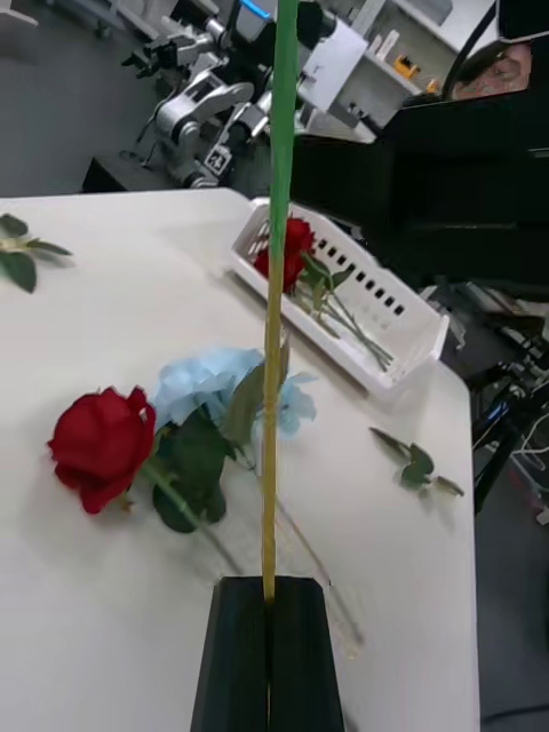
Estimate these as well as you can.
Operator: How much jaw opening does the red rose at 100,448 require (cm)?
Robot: 8.4 centimeters
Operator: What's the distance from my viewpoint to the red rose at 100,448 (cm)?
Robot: 30.1 centimeters
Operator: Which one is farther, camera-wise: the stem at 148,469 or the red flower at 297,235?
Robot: the red flower
